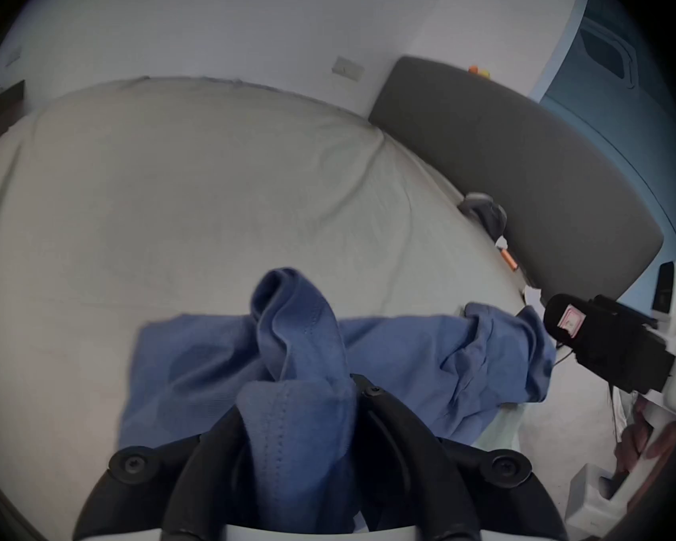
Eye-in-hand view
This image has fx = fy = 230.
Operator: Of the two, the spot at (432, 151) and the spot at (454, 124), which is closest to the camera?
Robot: the spot at (454, 124)
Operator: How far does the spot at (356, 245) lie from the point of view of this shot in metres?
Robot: approximately 0.271 meters
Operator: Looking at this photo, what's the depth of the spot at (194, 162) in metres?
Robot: approximately 0.255 meters
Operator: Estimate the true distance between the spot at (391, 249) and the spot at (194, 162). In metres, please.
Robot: approximately 0.303 meters
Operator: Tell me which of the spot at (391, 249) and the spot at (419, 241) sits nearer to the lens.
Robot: the spot at (391, 249)
